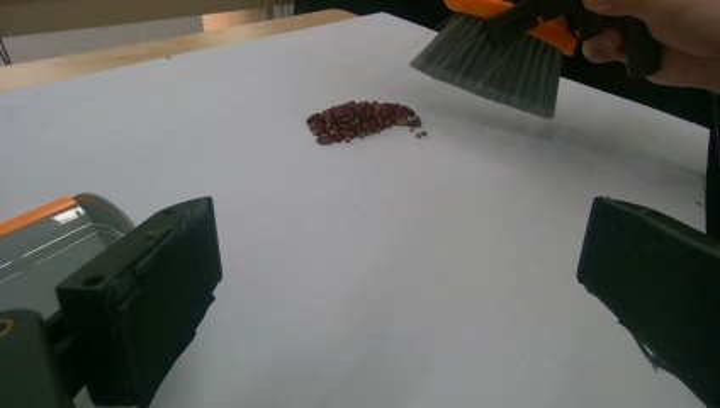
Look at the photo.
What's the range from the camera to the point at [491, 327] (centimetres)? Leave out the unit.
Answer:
19.8
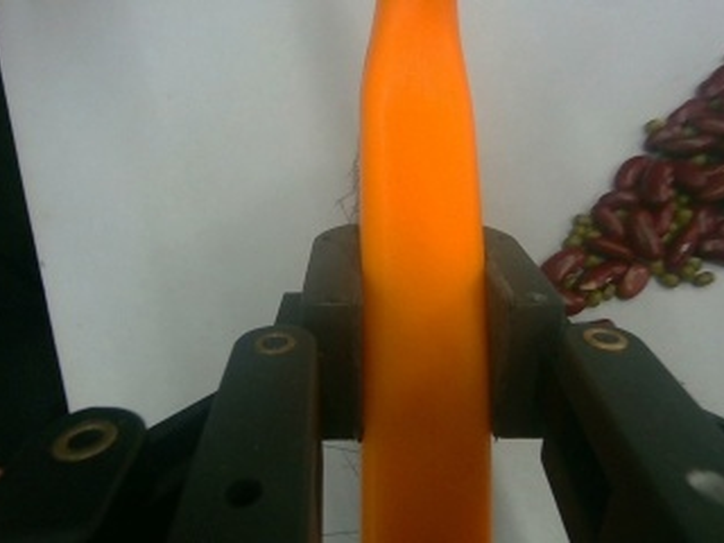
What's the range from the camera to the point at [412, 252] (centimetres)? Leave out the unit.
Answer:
7.8
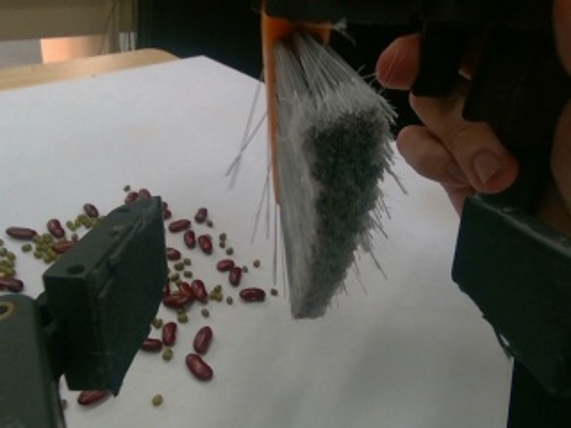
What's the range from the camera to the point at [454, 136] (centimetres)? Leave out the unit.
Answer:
16.0
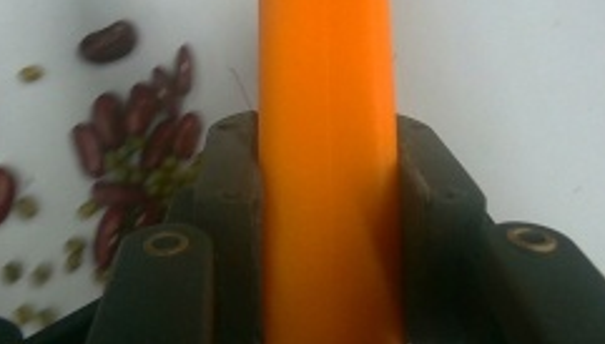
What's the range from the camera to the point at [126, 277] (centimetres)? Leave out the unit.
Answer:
6.4
